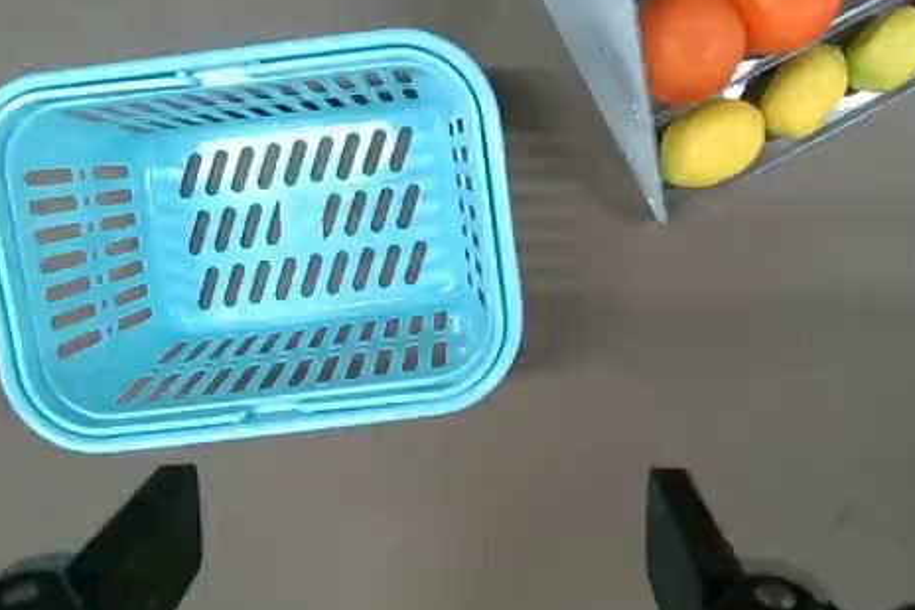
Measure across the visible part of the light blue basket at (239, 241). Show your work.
Physical size ≈ 22.9 cm
Edges: (219, 52), (265, 432)
Apparent size = √((265 − 219)² + (432 − 52)²) = 383 px
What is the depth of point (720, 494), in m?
0.662
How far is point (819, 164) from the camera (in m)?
0.633
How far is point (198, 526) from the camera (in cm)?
14.6
